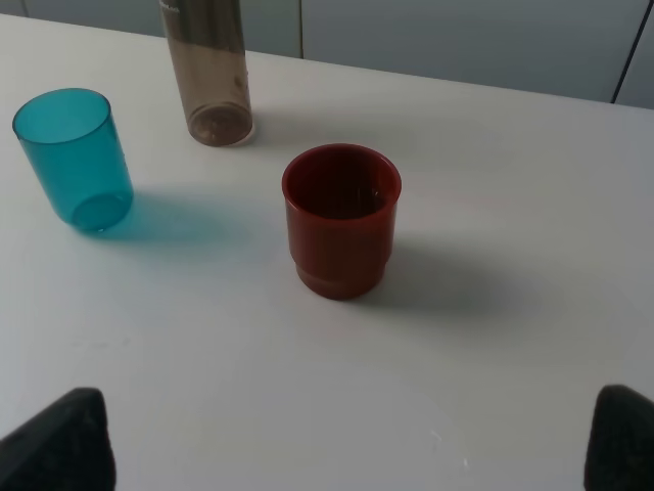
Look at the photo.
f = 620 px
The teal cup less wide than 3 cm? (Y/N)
N
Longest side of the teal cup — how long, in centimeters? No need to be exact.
11
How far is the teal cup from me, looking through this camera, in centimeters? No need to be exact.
46
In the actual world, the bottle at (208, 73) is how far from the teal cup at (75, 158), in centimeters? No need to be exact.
14
